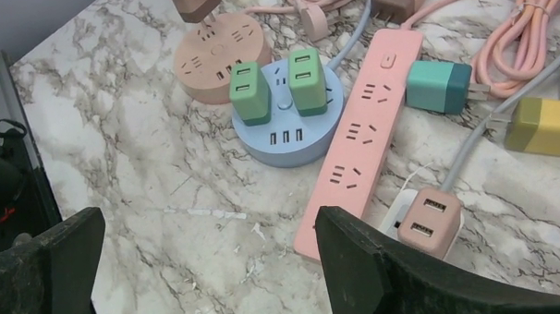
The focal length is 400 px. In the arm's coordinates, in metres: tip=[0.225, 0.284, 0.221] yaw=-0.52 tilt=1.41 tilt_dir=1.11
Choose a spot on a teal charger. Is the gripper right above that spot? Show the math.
Teal charger: at (440, 87)
Spot straight below the gripper: (309, 310)
Offset right in the picture ≈ 0.131 m
Offset up in the picture ≈ 0.156 m
Picture right, in the arm's axes = (cos(yaw), sin(yaw)) = (cos(-0.52), sin(-0.52)) = (0.868, -0.497)
Picture up, in the arm's axes = (-sin(yaw), cos(yaw)) = (0.497, 0.868)
Move = offset right × picture right + offset up × picture up = 0.131 × (0.868, -0.497) + 0.156 × (0.497, 0.868) = (0.191, 0.070) m
Target = tip + move = (0.225, 0.284) + (0.191, 0.070) = (0.416, 0.354) m
Distance to move = √(0.191² + 0.070²) = 0.203 m
Lined up (within 0.02 m)? 0.203 ≥ 0.02, so no
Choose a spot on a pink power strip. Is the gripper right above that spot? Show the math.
Pink power strip: at (349, 173)
Spot straight below the gripper: (309, 310)
Offset right in the picture ≈ 0.050 m
Offset up in the picture ≈ 0.099 m
Picture right, in the arm's axes = (cos(yaw), sin(yaw)) = (cos(-0.52), sin(-0.52)) = (0.868, -0.497)
Picture up, in the arm's axes = (-sin(yaw), cos(yaw)) = (0.497, 0.868)
Move = offset right × picture right + offset up × picture up = 0.050 × (0.868, -0.497) + 0.099 × (0.497, 0.868) = (0.093, 0.061) m
Target = tip + move = (0.225, 0.284) + (0.093, 0.061) = (0.318, 0.345) m
Distance to move = √(0.093² + 0.061²) = 0.111 m
Lined up (within 0.02 m)? 0.111 ≥ 0.02, so no
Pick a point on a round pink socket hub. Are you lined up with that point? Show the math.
Round pink socket hub: at (225, 43)
Spot straight below the gripper: (309, 310)
Offset right in the picture ≈ -0.057 m
Offset up in the picture ≈ 0.281 m
Picture right, in the arm's axes = (cos(yaw), sin(yaw)) = (cos(-0.52), sin(-0.52)) = (0.868, -0.497)
Picture up, in the arm's axes = (-sin(yaw), cos(yaw)) = (0.497, 0.868)
Move = offset right × picture right + offset up × picture up = -0.057 × (0.868, -0.497) + 0.281 × (0.497, 0.868) = (0.090, 0.272) m
Target = tip + move = (0.225, 0.284) + (0.090, 0.272) = (0.315, 0.556) m
Distance to move = √(0.090² + 0.272²) = 0.287 m
Lined up (within 0.02 m)? 0.287 ≥ 0.02, so no
